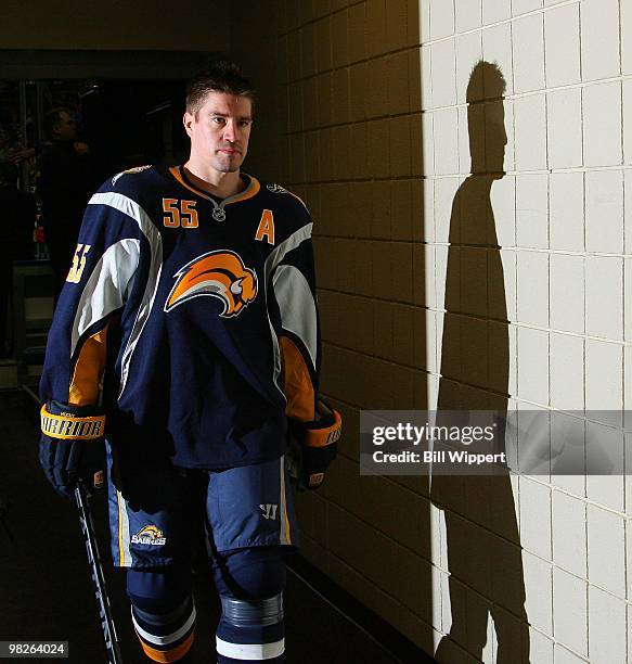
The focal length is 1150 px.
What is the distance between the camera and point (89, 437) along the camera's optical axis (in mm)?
2596

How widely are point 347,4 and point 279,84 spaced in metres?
0.67

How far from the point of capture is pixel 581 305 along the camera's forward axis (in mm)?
2428

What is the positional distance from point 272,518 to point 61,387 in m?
0.57

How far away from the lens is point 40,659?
3.27 metres

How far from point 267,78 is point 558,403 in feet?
7.01

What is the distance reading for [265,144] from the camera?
14.2ft

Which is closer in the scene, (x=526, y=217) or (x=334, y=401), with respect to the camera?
(x=526, y=217)

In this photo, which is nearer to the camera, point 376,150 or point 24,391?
point 376,150

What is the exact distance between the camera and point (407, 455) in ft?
10.8

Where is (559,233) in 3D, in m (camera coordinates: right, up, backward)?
(0.53, 0.21, -2.49)

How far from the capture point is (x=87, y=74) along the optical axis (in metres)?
4.95

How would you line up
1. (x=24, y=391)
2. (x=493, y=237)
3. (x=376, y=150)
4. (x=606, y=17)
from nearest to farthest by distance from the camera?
(x=606, y=17) → (x=493, y=237) → (x=376, y=150) → (x=24, y=391)

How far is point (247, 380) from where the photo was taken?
8.64 feet

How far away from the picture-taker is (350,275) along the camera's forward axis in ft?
11.8

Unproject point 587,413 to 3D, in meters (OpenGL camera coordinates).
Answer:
(0.57, -0.17, -2.43)

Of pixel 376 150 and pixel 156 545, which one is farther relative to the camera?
pixel 376 150

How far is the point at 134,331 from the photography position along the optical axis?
261 centimetres

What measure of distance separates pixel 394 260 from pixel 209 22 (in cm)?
183

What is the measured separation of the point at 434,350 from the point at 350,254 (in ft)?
2.05

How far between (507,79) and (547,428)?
80cm

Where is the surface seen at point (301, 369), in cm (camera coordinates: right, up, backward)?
(-3, -9, -282)

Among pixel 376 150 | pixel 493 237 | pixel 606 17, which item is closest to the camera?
pixel 606 17
